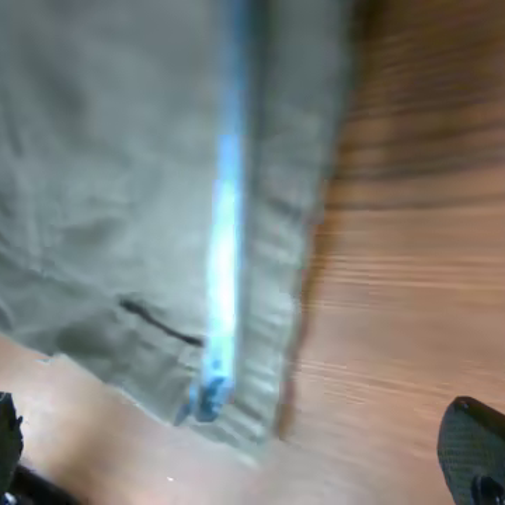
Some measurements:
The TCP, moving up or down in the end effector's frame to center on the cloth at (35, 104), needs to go 4.4 centimetres up.
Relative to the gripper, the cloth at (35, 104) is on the left.
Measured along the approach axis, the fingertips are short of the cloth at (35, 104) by 16.0 centimetres.
